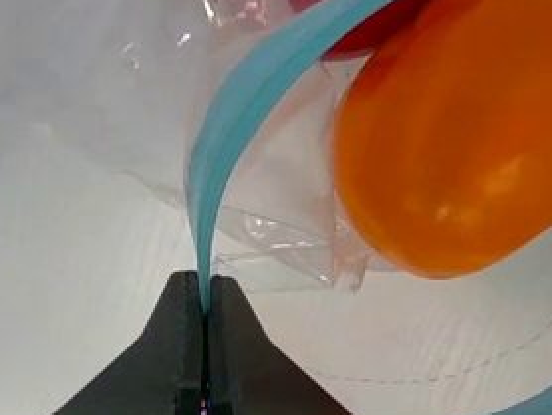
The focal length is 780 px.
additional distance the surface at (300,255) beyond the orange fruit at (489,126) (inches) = 4
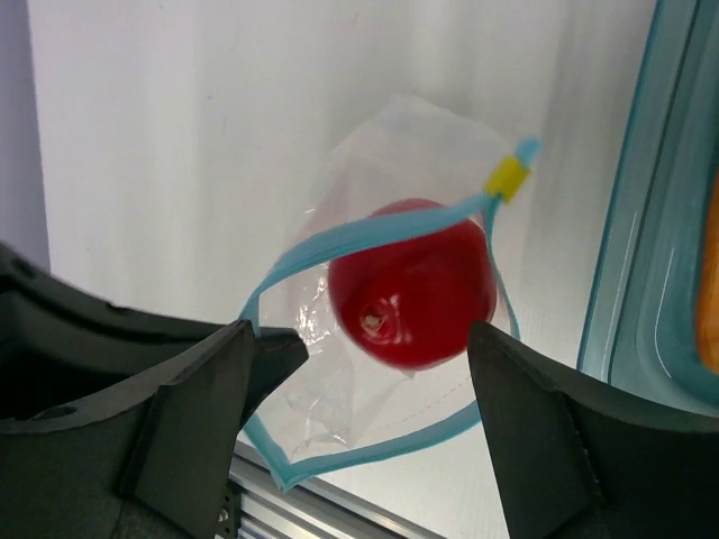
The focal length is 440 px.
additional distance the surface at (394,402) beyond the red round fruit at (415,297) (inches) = 7
